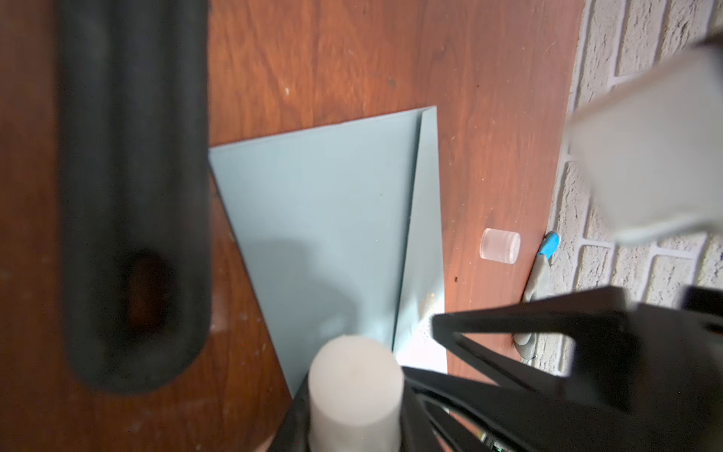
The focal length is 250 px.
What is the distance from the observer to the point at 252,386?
81mm

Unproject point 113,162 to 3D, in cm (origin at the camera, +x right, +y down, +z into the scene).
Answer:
(-3.9, -1.1, 4.1)

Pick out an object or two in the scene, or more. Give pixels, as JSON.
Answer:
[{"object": "clear cap", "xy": [500, 247]}]

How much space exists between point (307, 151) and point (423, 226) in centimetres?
8.2

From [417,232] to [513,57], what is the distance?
188 millimetres

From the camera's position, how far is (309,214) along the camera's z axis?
87 millimetres

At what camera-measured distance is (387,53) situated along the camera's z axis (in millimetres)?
105

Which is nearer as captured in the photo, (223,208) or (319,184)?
(223,208)

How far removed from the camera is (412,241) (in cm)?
13.6

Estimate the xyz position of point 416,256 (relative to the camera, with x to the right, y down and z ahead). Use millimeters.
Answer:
(34, 11, 140)

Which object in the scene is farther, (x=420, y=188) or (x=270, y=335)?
(x=420, y=188)

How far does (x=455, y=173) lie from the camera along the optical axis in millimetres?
167

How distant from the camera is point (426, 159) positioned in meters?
0.135

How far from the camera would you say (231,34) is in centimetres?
6.3

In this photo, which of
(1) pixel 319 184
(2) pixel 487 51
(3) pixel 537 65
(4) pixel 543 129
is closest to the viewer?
(1) pixel 319 184

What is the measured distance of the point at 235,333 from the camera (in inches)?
2.95

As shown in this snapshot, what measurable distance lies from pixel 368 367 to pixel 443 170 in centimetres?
12.3

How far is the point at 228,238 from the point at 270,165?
0.075 feet
